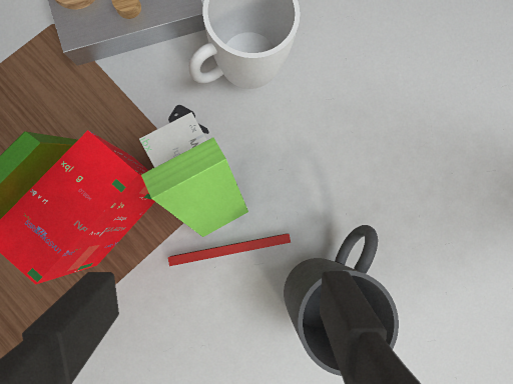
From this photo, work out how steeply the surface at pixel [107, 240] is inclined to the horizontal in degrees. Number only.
90

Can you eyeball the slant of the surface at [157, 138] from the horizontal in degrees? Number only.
0

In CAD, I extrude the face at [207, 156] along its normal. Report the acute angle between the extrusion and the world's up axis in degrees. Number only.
17

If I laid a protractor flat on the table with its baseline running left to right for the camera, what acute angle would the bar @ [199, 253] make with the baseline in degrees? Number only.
11

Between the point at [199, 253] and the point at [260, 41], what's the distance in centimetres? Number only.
23.1

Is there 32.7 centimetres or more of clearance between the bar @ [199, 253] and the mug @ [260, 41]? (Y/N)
N.

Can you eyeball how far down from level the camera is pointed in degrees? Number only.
84

